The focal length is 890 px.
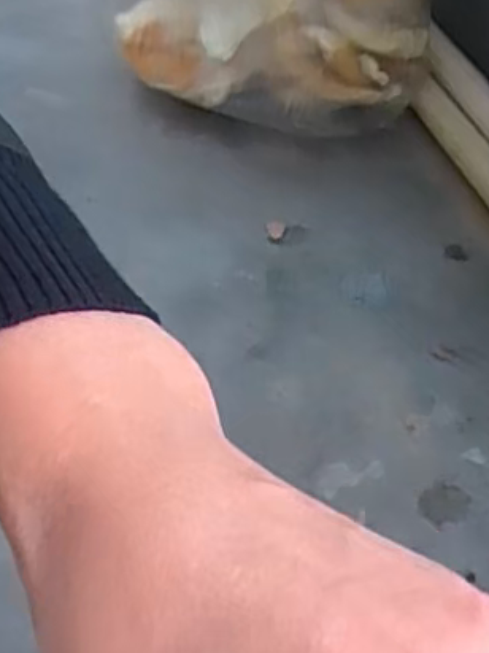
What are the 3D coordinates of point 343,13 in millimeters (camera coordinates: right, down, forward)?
(73, -230, 640)

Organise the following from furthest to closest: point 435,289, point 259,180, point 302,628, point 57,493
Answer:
1. point 259,180
2. point 435,289
3. point 57,493
4. point 302,628

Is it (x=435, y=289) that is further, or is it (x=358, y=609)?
(x=435, y=289)

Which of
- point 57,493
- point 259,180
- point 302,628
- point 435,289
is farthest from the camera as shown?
point 259,180

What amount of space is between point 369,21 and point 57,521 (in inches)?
22.84

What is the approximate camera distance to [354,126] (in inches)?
26.85

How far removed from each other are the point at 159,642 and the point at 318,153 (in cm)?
56.6

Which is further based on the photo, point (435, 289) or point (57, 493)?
point (435, 289)

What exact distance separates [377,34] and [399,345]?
243 mm

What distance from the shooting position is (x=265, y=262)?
2.029ft

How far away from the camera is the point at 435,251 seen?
620 millimetres

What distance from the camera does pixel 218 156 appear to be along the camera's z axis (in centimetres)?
69.2

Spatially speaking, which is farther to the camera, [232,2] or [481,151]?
[232,2]

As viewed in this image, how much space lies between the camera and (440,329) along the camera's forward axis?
56.0 cm

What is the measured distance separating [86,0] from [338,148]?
0.294 meters

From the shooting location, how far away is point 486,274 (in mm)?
600

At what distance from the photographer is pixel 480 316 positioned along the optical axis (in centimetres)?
57.4

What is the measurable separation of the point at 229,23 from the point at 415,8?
0.512 feet

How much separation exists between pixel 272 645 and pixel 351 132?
1.919 ft

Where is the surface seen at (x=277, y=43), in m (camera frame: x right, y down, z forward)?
(0.023, -0.204, 0.630)

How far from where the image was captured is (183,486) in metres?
0.161

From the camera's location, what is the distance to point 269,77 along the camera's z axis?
0.652 m

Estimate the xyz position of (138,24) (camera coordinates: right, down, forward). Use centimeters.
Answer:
(-8.8, -25.2, 73.2)
